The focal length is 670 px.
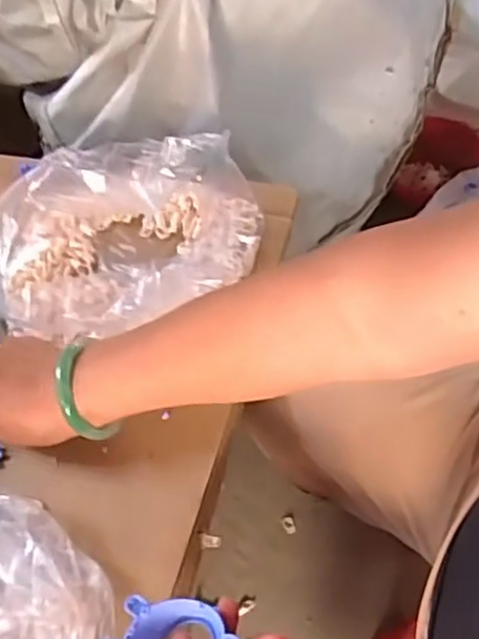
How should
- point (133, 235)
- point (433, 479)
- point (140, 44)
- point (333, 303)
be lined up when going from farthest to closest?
point (140, 44), point (133, 235), point (433, 479), point (333, 303)

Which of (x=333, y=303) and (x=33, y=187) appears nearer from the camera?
(x=333, y=303)

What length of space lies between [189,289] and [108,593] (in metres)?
0.232

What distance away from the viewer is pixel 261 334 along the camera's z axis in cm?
39.1

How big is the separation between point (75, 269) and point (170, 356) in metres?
0.219

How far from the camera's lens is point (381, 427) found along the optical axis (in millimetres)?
522

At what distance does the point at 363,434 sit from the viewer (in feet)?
1.749

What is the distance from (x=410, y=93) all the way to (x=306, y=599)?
700 millimetres

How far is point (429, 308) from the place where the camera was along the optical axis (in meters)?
0.323

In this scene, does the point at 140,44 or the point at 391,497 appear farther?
the point at 140,44

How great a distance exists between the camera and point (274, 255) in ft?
1.948

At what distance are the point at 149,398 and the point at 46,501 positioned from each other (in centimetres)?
12.3

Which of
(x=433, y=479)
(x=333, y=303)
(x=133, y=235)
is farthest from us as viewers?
(x=133, y=235)

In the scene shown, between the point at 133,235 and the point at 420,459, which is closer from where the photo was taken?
the point at 420,459

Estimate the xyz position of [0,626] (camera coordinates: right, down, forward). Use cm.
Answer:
(-14.8, 19.6, 43.1)

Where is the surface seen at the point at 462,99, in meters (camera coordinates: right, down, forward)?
(0.404, -0.388, 1.207)

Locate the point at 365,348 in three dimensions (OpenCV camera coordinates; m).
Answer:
(0.070, 0.017, 0.363)

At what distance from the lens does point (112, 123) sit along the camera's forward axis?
0.839m

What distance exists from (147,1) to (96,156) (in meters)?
0.336

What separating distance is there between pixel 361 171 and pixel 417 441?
52.9 centimetres

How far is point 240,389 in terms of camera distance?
41.6 centimetres

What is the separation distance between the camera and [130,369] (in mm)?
438

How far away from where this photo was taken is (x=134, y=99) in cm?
83.3
